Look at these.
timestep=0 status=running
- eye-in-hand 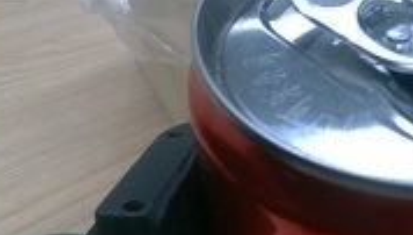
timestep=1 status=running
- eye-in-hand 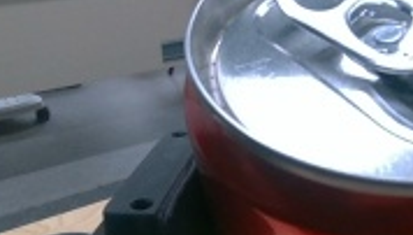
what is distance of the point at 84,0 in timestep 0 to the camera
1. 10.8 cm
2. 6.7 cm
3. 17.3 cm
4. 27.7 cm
3. 17.3 cm
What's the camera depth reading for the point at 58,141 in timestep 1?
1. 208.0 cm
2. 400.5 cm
1. 208.0 cm
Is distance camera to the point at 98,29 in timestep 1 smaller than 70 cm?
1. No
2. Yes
1. No
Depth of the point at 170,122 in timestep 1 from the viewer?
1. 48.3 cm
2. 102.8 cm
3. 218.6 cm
3. 218.6 cm
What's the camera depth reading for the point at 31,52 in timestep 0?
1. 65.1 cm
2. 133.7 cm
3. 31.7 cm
3. 31.7 cm
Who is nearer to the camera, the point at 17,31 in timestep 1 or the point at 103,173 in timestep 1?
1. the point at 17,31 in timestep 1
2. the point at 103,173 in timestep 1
1. the point at 17,31 in timestep 1
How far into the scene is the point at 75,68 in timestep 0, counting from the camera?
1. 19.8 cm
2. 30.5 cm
2. 30.5 cm
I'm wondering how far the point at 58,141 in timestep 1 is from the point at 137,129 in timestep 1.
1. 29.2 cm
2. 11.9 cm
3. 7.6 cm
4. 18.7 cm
1. 29.2 cm
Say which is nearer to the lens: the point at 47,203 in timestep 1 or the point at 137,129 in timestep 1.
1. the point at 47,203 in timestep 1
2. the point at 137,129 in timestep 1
1. the point at 47,203 in timestep 1
